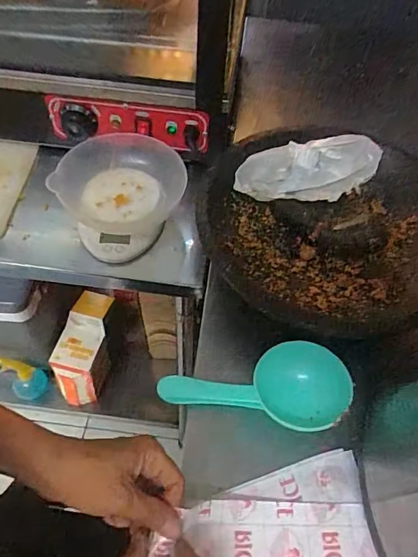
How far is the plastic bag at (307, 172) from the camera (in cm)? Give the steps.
Opposite edges: (234, 181), (379, 162)
Actual size ~ 19.8 cm
Apparent size = sqrt((379 - 234)**2 + (181 - 162)**2) = 146 px
Focal length ~ 440 px
Distance from the camera = focal length * actual size / apparent size = 440 * 19.8 / 146 = 59.7 cm
